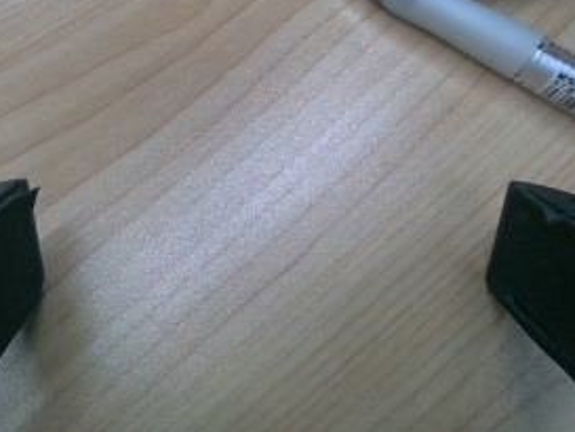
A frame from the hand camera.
(1) At what distance from the camera does the pen at <517, 49> appear?
Solution: 11.8 cm
(2) Camera distance of the spot at <348, 7>?
Solution: 12.8 cm
(3) Measure how far the spot at <321, 245> and the pen at <517, 49> are from each other.
Solution: 7.0 cm
(4) Who's closer to the camera, the spot at <382, 135> or the spot at <165, 428>?
Solution: the spot at <165, 428>
(5) Give the depth of the spot at <531, 45> relative to the camera.
Solution: 11.8 cm
